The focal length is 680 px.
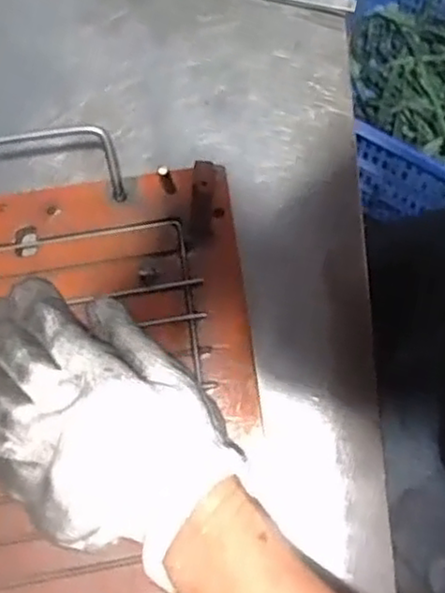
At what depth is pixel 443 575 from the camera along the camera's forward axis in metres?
0.46

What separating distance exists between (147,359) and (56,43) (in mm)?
235

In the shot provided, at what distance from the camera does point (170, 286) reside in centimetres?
41.5

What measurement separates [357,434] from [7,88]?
1.042ft

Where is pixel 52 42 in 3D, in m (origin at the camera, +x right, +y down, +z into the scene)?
(-0.119, -0.178, 0.462)

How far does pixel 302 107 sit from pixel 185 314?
0.16 m

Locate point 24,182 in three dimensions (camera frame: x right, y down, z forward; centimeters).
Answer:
(-12.8, -7.7, 44.8)

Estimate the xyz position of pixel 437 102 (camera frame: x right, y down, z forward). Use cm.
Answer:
(35.9, -32.4, 107.2)

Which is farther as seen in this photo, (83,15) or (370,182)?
(370,182)

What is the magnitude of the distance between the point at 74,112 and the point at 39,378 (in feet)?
0.59

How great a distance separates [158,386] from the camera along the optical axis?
37.3cm

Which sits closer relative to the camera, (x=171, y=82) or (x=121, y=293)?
(x=121, y=293)

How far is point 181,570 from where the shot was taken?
0.34m

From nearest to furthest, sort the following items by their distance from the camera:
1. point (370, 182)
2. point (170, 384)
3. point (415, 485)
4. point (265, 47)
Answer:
point (170, 384), point (265, 47), point (415, 485), point (370, 182)

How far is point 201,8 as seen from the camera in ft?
1.51

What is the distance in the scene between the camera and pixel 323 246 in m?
0.43

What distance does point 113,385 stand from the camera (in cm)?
36.1

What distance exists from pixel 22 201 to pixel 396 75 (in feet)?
2.84

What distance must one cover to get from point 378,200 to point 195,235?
2.289ft

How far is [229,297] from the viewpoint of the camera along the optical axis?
41.7 cm

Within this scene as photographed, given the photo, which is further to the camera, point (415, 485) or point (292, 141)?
point (415, 485)

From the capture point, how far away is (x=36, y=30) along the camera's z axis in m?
0.47

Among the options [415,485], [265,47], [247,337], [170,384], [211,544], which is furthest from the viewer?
[415,485]
